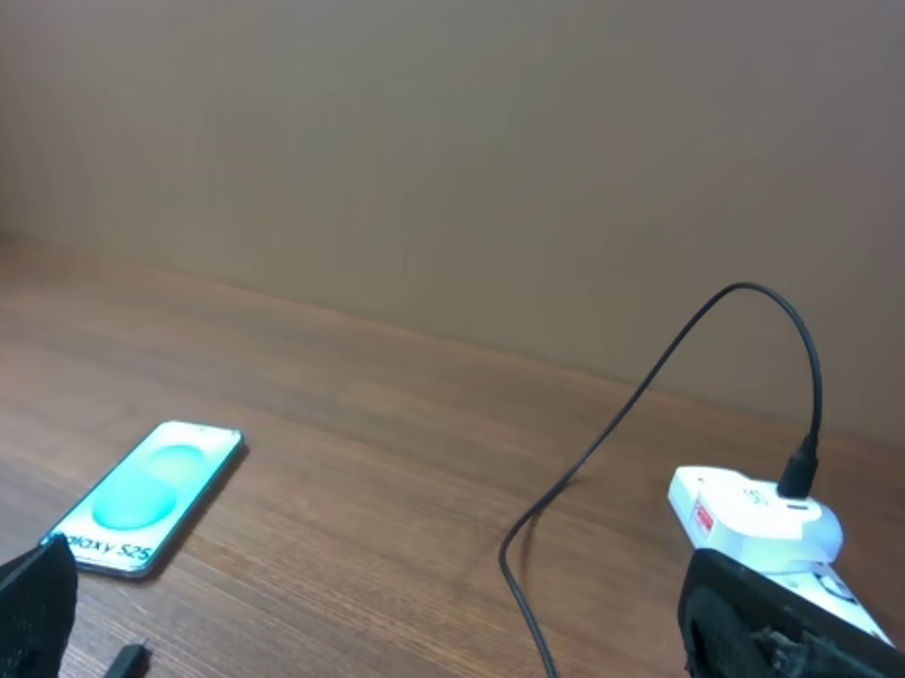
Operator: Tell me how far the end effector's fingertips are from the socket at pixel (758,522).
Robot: About 31.6cm.
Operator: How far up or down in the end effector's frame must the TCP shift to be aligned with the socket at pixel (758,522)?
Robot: Down by 15.1cm.
